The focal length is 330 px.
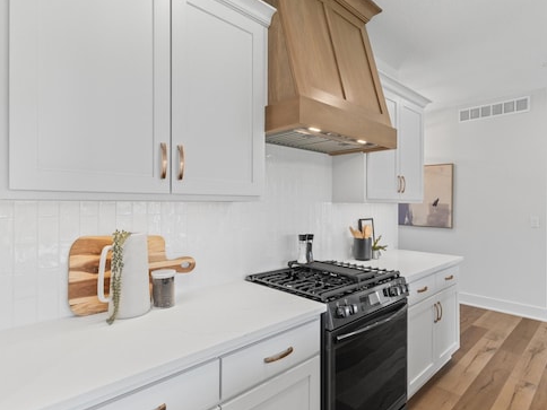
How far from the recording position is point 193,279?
1.76 m

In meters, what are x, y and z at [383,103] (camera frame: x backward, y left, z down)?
(-2.12, -0.73, -0.67)

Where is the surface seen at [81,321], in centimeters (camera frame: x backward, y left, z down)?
(-136, 74, 45)

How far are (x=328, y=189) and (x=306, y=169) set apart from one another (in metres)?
0.28

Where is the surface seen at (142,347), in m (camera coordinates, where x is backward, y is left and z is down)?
(-1.09, 0.41, 0.45)

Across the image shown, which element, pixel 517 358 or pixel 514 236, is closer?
pixel 517 358

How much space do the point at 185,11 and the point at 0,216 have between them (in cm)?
104

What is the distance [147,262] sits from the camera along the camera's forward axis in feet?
4.72

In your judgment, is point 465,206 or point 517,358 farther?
point 465,206

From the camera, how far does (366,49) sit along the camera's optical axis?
2.15 meters

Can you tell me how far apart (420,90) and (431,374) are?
9.91 ft

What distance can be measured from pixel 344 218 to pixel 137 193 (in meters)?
1.81

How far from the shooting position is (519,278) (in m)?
3.80

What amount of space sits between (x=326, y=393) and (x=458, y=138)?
13.3 ft

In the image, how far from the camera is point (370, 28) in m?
2.46

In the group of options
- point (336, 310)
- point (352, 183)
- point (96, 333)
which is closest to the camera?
point (96, 333)

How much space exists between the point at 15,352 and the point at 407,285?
72.8 inches

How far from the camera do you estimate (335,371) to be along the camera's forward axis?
149 cm

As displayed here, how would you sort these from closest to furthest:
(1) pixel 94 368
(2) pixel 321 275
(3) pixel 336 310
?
1. (1) pixel 94 368
2. (3) pixel 336 310
3. (2) pixel 321 275

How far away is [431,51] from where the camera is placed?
2776 mm

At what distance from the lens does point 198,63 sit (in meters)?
1.41

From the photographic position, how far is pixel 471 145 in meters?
4.20
